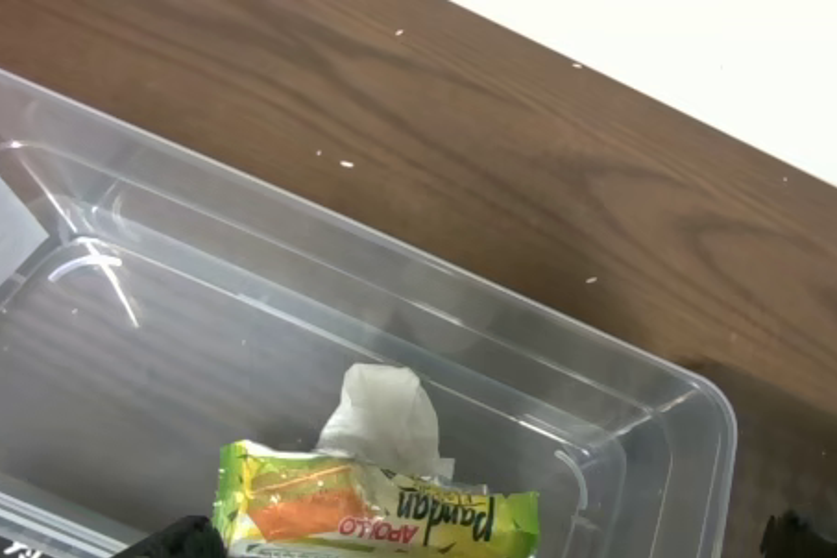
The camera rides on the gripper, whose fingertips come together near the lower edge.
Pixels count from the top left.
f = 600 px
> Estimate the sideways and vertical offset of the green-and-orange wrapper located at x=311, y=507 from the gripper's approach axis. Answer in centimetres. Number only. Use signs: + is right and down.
-7.2, 9.7
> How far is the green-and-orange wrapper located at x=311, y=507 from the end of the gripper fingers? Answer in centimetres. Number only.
16.7
